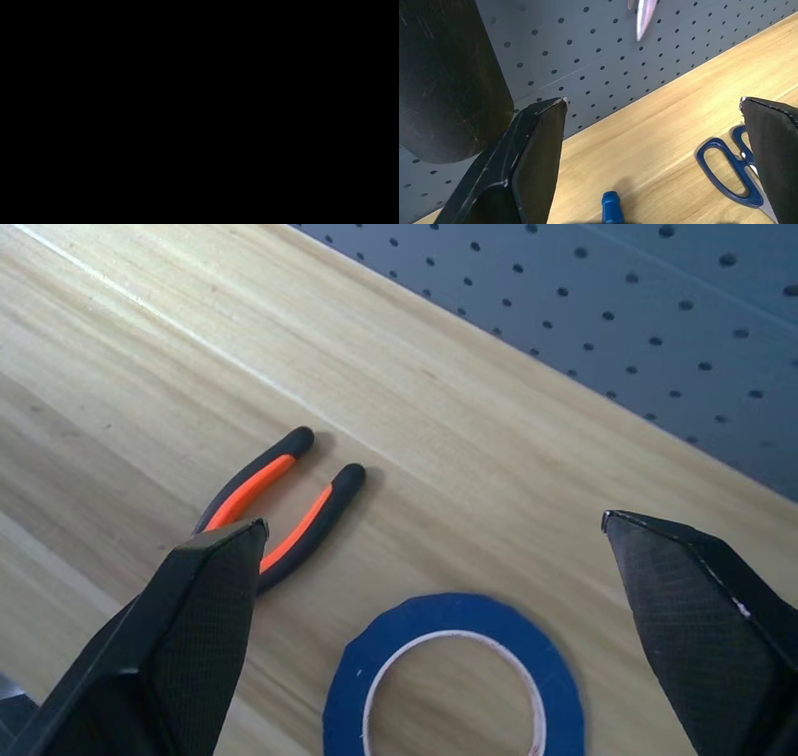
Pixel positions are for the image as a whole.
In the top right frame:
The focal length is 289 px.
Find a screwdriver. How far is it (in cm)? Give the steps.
Pixel: (611, 204)
Endpoints: (601, 207), (621, 207)
Apparent size = 621 − 601 = 20 px
Actual size ≈ 2.0 cm
Depth = focal length × actual size / apparent size = 289 × 2.0 / 20 = 28.9 cm
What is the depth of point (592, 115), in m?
0.35
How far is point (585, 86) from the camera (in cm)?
31.3
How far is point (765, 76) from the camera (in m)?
0.37
